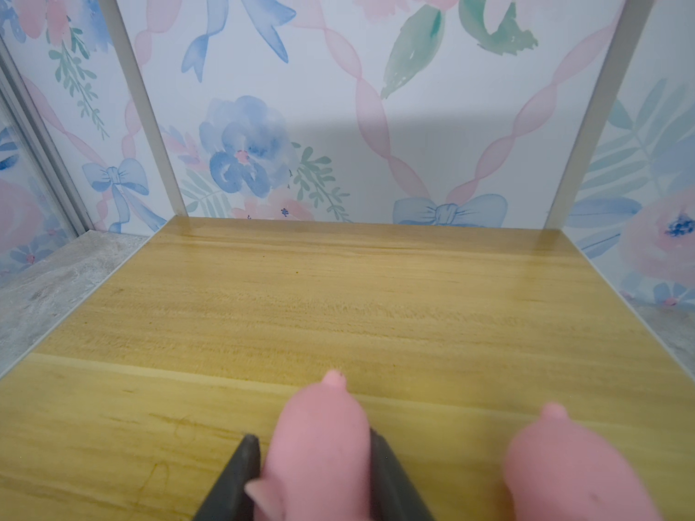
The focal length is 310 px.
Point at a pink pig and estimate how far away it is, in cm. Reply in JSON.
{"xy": [323, 477], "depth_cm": 7.6}
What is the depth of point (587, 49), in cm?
30.5
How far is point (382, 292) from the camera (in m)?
0.172
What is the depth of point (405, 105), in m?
0.374
